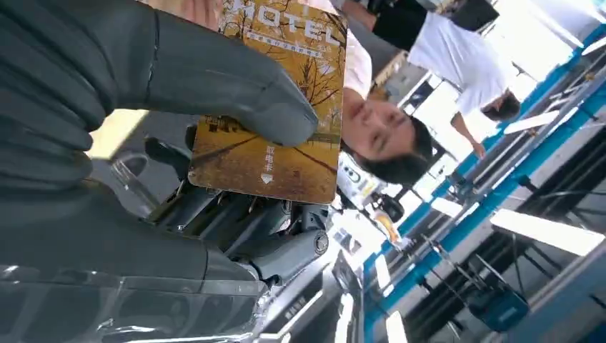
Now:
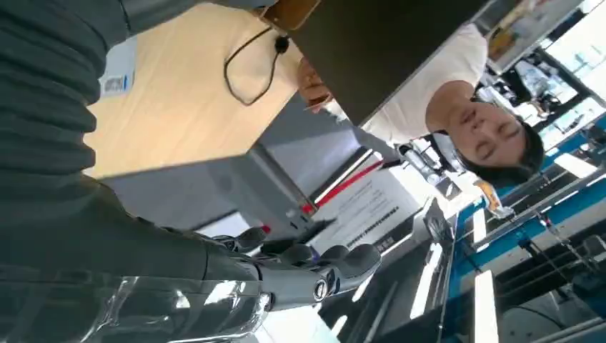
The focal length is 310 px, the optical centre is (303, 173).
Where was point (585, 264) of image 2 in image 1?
[474, 283]
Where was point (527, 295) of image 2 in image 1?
[432, 329]
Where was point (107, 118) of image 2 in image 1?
out of view
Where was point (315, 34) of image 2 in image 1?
out of view
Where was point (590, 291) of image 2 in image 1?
[482, 308]
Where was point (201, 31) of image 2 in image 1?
out of view
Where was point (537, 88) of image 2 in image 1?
hidden
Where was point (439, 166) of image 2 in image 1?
[341, 206]
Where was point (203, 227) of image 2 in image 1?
hidden
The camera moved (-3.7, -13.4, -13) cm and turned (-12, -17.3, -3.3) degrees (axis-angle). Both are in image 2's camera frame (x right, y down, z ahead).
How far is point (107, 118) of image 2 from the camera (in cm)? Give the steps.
In image 1: out of view, so can't triangulate
Depth by eye ≈ 40.4 cm
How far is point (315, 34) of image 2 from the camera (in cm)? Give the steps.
In image 1: out of view, so can't triangulate
Depth by eye ≈ 36.3 cm
